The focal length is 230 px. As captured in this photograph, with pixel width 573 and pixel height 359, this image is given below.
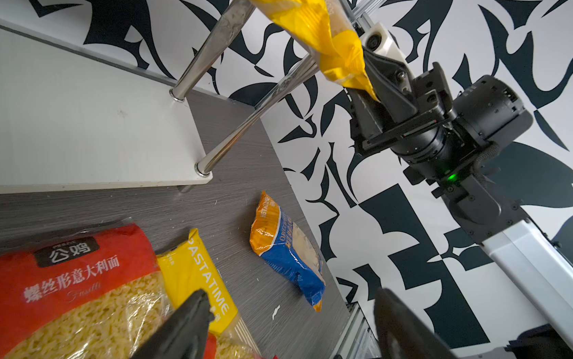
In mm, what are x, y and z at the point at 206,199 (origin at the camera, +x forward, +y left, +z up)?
(484, 167, -38)

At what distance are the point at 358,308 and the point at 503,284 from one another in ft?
1.257

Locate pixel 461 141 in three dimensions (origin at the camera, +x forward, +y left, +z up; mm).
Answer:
(260, -200, 42)

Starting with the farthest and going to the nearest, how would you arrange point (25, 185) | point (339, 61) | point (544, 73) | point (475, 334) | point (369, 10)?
point (369, 10)
point (475, 334)
point (544, 73)
point (25, 185)
point (339, 61)

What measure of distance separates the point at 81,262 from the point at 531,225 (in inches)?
19.47

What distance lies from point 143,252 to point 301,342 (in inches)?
14.97

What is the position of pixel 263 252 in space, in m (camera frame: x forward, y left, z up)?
(0.483, 0.048, -0.143)

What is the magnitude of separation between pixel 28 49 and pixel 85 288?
0.289m

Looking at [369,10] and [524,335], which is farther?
[369,10]

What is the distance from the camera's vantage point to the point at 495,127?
237 mm

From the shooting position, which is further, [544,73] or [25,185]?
[544,73]

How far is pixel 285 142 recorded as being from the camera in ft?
2.912

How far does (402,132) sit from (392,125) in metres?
0.012

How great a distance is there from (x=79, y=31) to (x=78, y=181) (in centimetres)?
33.7

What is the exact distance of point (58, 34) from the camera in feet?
1.348

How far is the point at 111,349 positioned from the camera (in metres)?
0.239

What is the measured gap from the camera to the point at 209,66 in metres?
0.421

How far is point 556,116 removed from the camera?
0.495 metres

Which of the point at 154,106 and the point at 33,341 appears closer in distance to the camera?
the point at 33,341

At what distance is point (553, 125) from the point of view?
0.498 meters

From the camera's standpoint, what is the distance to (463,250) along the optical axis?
1.983 feet

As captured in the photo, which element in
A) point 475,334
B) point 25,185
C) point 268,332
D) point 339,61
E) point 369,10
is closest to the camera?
point 339,61

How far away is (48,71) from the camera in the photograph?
29.4cm
